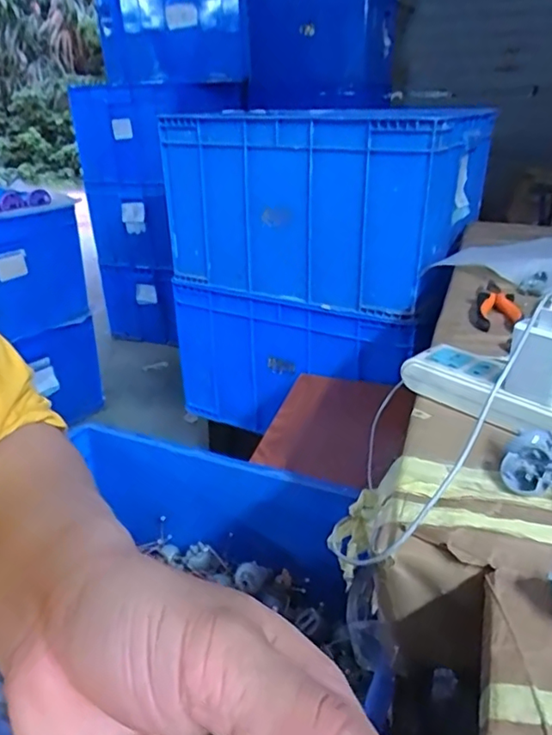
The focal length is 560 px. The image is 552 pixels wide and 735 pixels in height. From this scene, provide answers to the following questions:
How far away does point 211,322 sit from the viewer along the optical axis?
4.019ft

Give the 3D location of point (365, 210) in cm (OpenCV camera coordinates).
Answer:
(15.6, -27.2, 96.5)

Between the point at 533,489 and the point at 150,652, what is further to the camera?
the point at 533,489

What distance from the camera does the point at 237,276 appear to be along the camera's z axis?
114.5 centimetres

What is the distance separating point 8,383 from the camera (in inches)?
11.13

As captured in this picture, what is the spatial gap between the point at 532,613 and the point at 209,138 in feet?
3.217

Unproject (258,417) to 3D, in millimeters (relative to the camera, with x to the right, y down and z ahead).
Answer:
(-40, 114, 1262)

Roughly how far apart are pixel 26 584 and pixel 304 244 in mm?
932

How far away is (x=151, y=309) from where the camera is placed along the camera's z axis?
230.0 cm

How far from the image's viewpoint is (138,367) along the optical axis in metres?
2.294

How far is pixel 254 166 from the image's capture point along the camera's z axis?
1026 millimetres

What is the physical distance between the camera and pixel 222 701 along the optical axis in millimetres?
118

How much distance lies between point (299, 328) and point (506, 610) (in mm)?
848

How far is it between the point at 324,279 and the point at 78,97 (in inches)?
61.41

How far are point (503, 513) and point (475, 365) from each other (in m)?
0.170

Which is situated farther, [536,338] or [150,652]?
[536,338]

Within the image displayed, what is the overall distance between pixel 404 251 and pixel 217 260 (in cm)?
40.0

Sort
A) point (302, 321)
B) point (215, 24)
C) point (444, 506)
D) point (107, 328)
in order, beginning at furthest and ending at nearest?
point (107, 328), point (215, 24), point (302, 321), point (444, 506)

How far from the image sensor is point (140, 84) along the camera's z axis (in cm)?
192.6

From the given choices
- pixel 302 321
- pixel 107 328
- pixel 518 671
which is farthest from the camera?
pixel 107 328

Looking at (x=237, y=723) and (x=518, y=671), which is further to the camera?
(x=518, y=671)

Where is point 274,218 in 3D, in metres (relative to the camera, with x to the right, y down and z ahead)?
(-0.002, -0.282, 1.051)

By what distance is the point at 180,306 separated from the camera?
125.9cm
